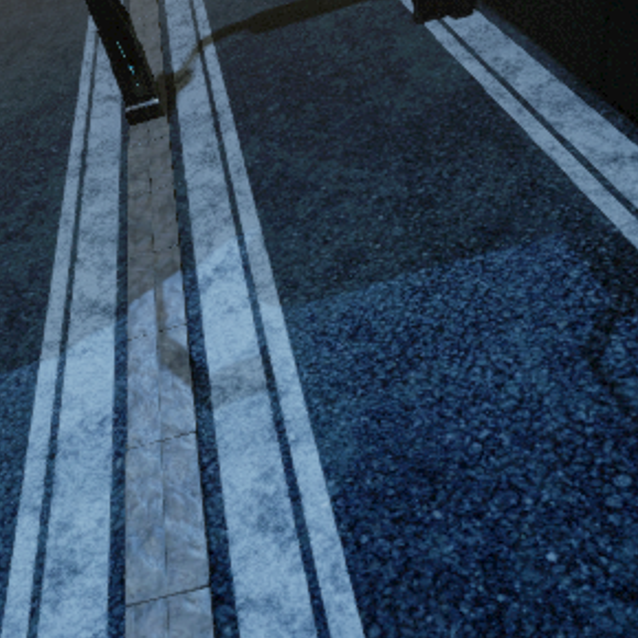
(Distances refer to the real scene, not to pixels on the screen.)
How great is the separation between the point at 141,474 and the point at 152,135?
5.41m

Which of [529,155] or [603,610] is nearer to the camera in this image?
[603,610]

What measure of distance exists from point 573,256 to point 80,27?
10949 millimetres

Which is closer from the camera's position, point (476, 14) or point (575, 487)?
point (575, 487)

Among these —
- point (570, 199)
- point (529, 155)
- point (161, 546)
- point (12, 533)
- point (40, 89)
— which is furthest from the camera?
point (40, 89)

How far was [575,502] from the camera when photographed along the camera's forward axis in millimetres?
4324

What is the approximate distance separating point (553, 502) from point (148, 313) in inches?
147

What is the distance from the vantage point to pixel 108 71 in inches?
435

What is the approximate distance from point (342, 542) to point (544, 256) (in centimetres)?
298

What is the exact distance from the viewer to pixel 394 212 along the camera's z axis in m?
6.79

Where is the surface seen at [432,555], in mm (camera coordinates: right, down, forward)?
(641, 1391, 4211)

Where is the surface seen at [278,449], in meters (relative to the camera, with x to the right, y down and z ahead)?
(-0.31, 0.93, 4.96)

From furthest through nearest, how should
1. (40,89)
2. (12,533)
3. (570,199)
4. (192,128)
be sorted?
(40,89) → (192,128) → (570,199) → (12,533)

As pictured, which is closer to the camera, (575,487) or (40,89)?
(575,487)

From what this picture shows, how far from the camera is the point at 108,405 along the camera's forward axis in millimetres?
5608

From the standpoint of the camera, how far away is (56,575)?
4.50 m

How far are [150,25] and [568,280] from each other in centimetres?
947

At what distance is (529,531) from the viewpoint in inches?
167

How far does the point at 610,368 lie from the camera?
16.4 ft

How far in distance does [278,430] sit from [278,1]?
9020 mm

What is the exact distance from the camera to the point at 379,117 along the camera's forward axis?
26.8 ft

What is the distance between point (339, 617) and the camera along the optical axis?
13.2ft

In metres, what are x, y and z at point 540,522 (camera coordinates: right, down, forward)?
(1.26, 1.19, 4.27)
